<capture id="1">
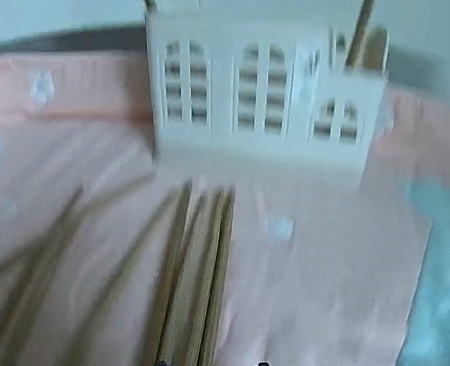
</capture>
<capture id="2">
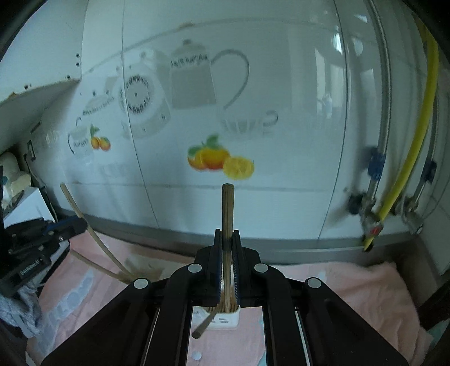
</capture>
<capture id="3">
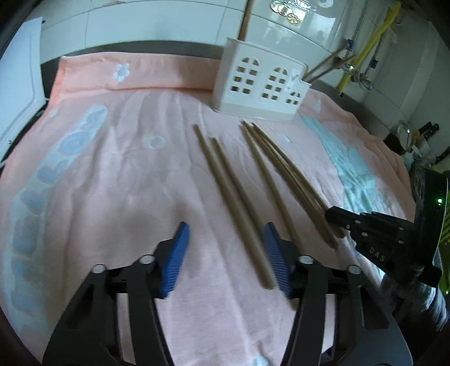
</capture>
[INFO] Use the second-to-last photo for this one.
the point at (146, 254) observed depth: 34.5 centimeters.
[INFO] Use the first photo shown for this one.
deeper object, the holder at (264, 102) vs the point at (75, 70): The point at (75, 70).
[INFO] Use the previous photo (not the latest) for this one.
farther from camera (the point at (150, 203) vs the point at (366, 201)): The point at (150, 203).
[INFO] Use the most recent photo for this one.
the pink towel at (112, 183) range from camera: 15.6 centimeters.
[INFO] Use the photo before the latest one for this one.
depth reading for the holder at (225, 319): 22.2 centimeters.
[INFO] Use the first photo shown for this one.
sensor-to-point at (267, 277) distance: 22.7 centimeters.
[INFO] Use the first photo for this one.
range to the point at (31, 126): 44.5 centimeters.
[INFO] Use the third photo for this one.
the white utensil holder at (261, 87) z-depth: 28.0 centimeters.
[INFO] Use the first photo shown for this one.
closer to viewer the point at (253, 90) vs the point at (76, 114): The point at (253, 90).
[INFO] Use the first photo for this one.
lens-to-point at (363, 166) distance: 31.4 centimeters.
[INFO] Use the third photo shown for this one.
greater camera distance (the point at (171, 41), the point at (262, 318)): The point at (171, 41).
